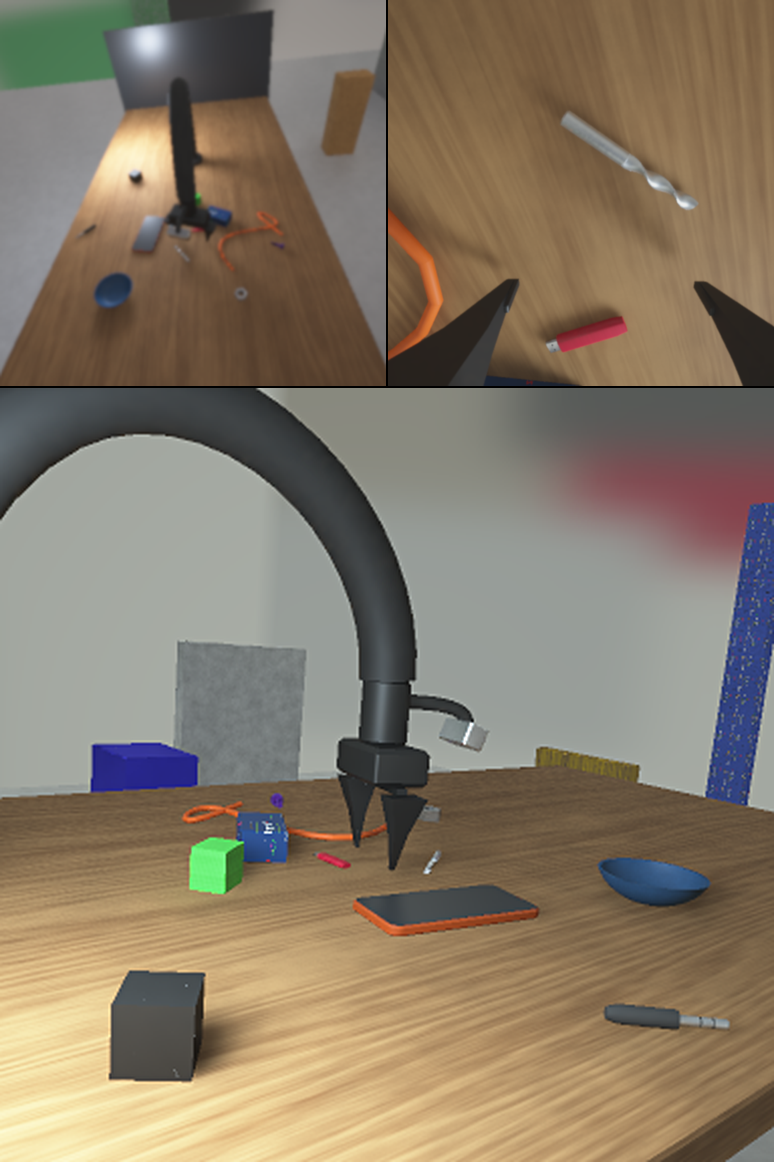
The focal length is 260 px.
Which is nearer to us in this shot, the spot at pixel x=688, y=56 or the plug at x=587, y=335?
the spot at pixel x=688, y=56
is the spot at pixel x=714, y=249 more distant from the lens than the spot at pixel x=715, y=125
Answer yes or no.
yes
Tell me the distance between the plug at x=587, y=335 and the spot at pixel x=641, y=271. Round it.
5 centimetres
